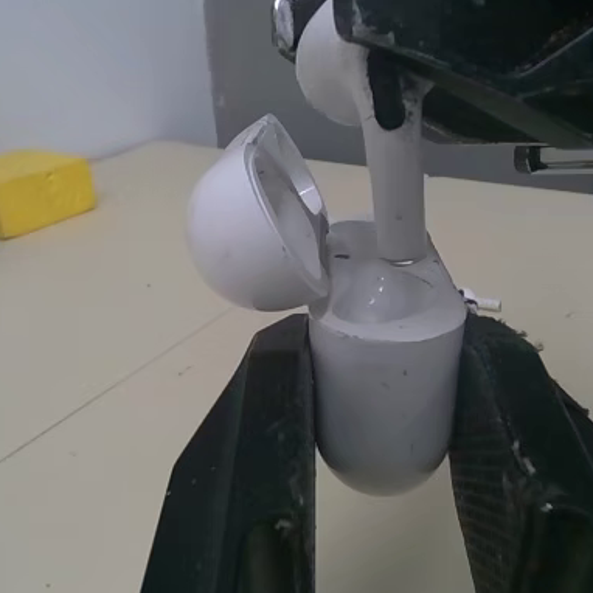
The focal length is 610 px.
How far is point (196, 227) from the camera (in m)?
0.074
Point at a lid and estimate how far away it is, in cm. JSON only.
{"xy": [256, 224], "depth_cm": 7.1}
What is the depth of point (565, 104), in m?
0.062
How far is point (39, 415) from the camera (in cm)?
28.8
